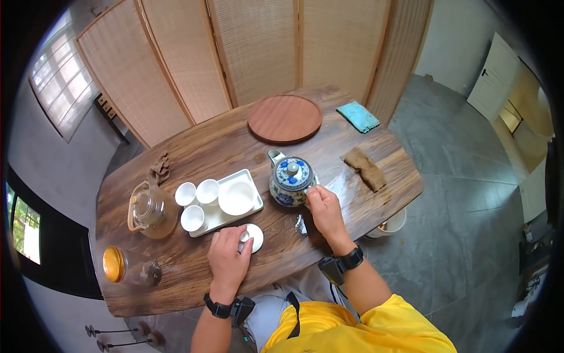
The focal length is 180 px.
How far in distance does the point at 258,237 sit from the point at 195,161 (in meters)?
0.33

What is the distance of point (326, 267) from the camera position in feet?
1.06

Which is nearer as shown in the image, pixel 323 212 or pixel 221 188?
pixel 323 212

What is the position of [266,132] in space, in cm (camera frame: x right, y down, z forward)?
(-5.2, -15.7, 54.0)

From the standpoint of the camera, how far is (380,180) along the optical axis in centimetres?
45.4

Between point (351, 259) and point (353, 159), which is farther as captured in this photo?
point (353, 159)

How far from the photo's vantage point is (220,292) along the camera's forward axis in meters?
0.29

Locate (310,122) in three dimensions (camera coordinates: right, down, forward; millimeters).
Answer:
(85, -191, 546)

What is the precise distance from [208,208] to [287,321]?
37.9 cm

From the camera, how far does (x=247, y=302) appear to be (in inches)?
12.24

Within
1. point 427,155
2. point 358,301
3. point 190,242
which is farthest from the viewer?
point 427,155

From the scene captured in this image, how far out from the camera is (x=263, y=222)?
1.408 feet

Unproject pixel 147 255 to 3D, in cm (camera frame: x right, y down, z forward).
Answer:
(-39.4, 20.7, 38.0)

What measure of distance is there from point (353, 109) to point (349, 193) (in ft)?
1.11

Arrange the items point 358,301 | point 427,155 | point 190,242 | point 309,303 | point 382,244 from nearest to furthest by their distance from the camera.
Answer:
point 358,301 < point 190,242 < point 309,303 < point 382,244 < point 427,155

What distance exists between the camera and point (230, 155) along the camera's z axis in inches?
20.91

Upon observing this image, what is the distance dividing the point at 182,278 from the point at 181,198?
209 millimetres

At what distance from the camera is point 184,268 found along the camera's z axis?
14.73 inches

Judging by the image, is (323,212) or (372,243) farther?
(372,243)

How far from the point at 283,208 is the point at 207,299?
279 millimetres

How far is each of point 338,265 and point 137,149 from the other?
2.32m

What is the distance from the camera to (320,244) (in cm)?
39.5

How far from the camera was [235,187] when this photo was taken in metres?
0.41
